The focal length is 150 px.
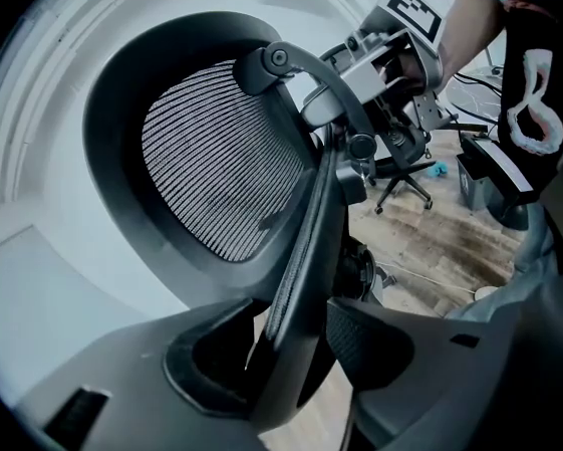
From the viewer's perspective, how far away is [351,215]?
1261mm

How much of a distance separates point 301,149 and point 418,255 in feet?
3.30

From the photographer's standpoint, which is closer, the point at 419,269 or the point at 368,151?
the point at 368,151

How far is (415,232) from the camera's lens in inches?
30.68

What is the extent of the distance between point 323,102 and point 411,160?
915 mm

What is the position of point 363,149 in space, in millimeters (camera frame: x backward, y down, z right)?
(-118, -70, 74)

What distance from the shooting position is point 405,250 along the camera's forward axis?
0.77m

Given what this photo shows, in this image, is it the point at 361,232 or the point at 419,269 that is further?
the point at 361,232

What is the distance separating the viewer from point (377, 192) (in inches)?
46.69

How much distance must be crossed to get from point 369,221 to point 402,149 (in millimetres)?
598

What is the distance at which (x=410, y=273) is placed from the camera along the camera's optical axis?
685 millimetres

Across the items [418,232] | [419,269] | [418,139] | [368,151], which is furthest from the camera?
[418,232]

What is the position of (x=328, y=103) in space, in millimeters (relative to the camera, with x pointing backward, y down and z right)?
(-104, -103, 38)

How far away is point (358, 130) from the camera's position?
108 millimetres

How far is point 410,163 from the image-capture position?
2.150ft

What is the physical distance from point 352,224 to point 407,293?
27.02 inches

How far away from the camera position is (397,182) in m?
0.97

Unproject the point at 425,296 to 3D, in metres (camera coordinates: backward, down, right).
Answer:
(-0.564, 0.383, 0.754)

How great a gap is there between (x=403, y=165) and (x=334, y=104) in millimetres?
876

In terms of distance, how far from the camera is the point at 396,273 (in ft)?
2.44

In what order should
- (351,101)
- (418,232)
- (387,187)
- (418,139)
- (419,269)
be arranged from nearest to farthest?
(351,101), (418,139), (419,269), (418,232), (387,187)

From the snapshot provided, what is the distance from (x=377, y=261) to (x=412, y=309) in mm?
370
